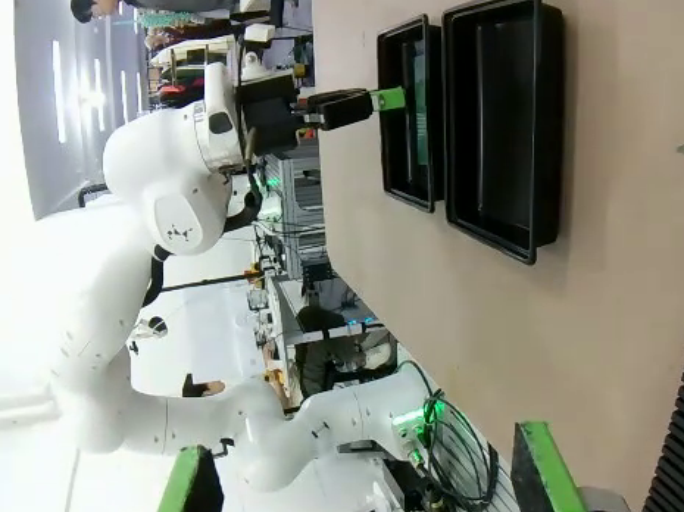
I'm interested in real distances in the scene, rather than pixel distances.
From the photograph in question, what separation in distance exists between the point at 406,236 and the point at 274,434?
18.92 inches

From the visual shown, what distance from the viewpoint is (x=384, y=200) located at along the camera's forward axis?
722mm

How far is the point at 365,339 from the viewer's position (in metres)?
3.147

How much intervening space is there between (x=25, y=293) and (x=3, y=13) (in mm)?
2206

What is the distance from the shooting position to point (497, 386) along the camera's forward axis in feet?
1.567

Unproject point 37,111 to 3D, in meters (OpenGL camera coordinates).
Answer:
(-2.557, 1.252, -3.869)

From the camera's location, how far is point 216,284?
9.334ft

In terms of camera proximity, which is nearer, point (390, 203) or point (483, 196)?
point (483, 196)

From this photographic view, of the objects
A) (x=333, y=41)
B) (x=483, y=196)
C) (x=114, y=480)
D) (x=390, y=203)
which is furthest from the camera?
(x=114, y=480)

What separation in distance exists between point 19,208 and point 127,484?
2.228m

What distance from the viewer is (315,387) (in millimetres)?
3030

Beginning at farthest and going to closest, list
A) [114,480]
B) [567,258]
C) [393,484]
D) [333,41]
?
[114,480] > [393,484] > [333,41] > [567,258]

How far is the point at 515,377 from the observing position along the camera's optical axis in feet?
1.459

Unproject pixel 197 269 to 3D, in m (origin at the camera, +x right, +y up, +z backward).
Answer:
(-0.812, -0.069, -2.929)

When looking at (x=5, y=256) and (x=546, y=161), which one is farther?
(x=5, y=256)

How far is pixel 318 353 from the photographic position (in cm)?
302.5

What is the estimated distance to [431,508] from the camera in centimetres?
98.4

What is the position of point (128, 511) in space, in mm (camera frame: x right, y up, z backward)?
(-1466, -1659, -3086)

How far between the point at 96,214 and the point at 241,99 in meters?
3.765

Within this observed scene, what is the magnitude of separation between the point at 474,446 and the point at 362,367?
244.2 centimetres

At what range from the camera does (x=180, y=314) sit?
273.1 cm

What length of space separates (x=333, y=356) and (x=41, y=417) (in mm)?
2775

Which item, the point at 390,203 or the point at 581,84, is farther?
the point at 390,203
